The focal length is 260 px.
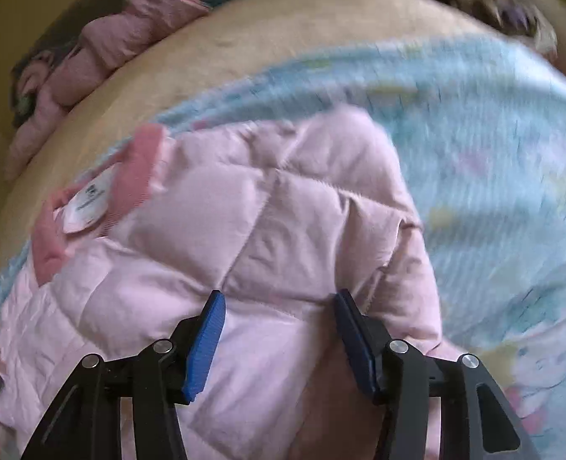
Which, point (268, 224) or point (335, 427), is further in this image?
point (268, 224)

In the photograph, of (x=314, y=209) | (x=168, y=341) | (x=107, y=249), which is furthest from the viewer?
(x=107, y=249)

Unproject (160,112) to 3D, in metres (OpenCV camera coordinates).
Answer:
(-0.181, -0.175, 0.321)

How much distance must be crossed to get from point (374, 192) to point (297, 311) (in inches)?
2.44

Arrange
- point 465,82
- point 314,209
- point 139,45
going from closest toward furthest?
point 314,209, point 465,82, point 139,45

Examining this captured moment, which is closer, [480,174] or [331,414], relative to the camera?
[331,414]

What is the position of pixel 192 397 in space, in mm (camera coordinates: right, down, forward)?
(-27, 49, 61)

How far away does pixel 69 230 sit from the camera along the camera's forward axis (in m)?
0.213

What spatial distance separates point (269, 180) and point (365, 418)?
114 mm

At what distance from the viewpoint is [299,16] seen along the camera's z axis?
1.307ft

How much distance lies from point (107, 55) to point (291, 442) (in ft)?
3.956

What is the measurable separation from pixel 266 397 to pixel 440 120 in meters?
0.226

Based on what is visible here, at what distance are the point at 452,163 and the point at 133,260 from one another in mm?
221

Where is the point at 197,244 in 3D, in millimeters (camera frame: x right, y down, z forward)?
(-41, 7, 120)

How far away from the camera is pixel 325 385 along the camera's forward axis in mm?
86

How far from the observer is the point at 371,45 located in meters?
0.262

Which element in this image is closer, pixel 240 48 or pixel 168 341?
pixel 168 341

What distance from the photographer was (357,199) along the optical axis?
0.110 meters

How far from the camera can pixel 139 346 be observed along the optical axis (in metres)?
0.103

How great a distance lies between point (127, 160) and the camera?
194 millimetres

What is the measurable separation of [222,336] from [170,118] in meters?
0.277

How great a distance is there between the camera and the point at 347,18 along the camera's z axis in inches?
13.34

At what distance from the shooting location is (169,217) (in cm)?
12.9
